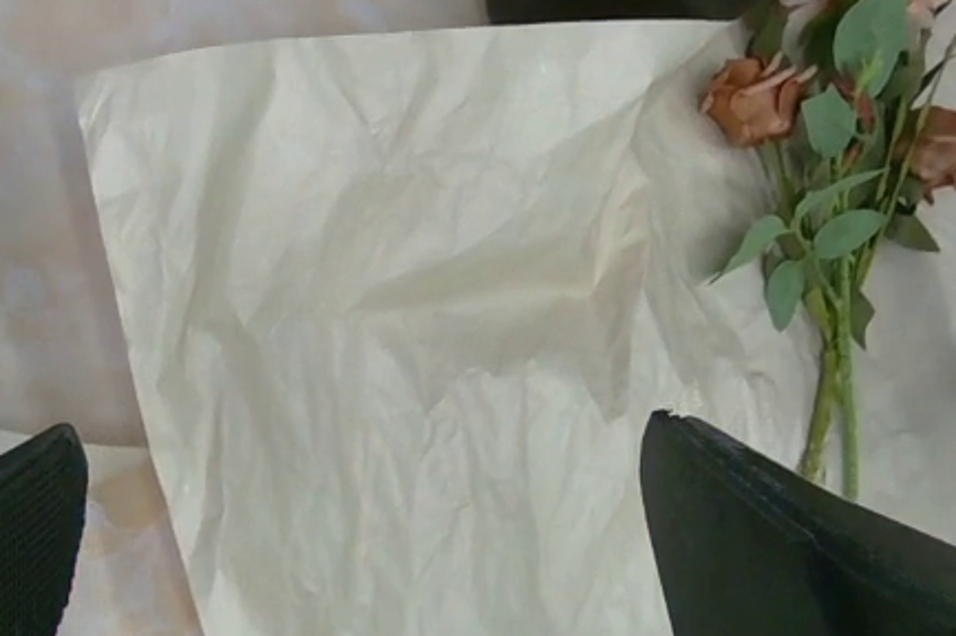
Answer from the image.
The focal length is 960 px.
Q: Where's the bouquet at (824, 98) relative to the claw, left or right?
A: Pretty sure it's right.
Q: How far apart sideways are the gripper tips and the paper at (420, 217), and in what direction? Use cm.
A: I'd say 1.5 cm right.
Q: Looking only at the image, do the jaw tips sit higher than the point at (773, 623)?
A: Yes.
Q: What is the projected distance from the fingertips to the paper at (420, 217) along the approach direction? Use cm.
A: The paper at (420, 217) is 16.2 cm ahead.
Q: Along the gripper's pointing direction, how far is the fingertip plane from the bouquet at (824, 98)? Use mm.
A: Approx. 266 mm.
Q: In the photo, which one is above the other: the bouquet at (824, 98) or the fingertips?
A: The bouquet at (824, 98) appears above the fingertips in the photo.
